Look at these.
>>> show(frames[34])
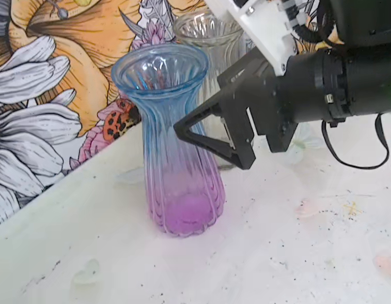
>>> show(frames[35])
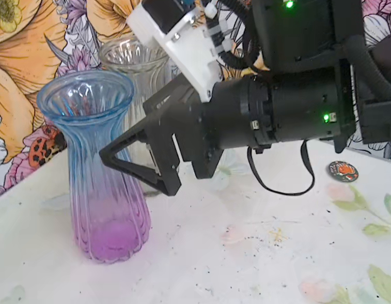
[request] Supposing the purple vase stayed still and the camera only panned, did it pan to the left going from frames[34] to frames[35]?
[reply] no
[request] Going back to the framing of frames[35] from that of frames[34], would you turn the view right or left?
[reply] right
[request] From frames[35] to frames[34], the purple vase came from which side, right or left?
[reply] left
